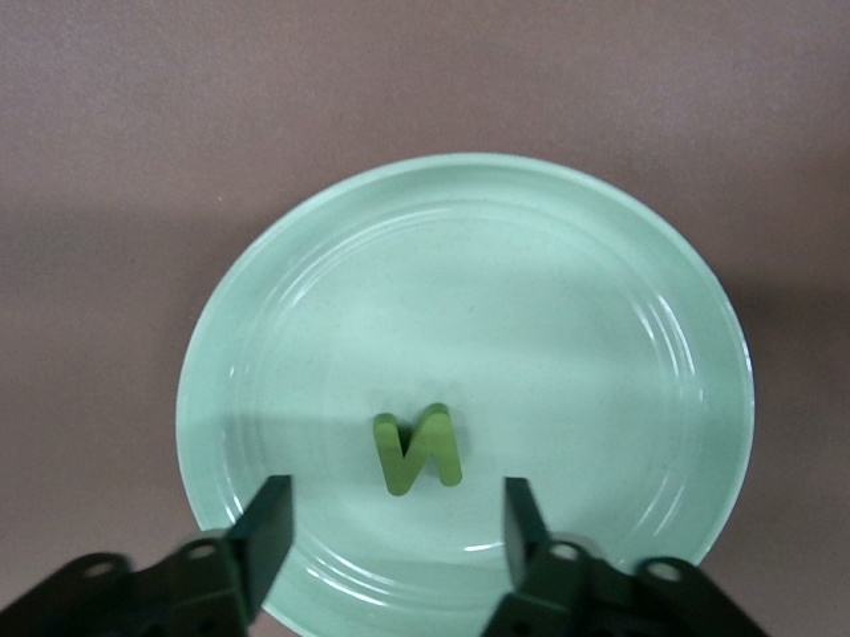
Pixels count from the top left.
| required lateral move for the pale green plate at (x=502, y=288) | right |
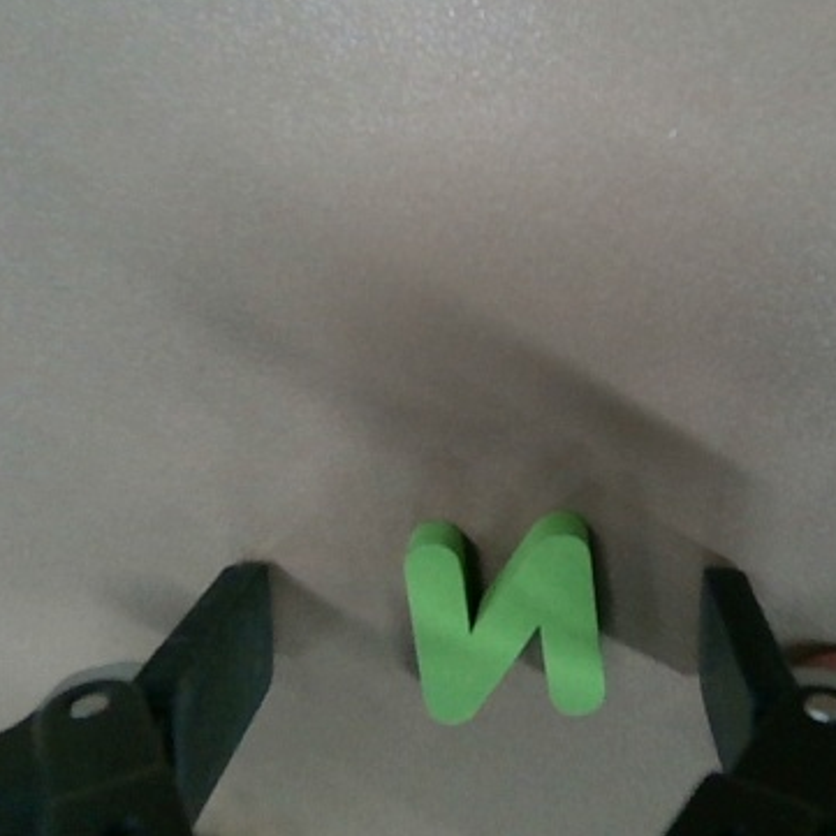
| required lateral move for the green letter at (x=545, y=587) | right |
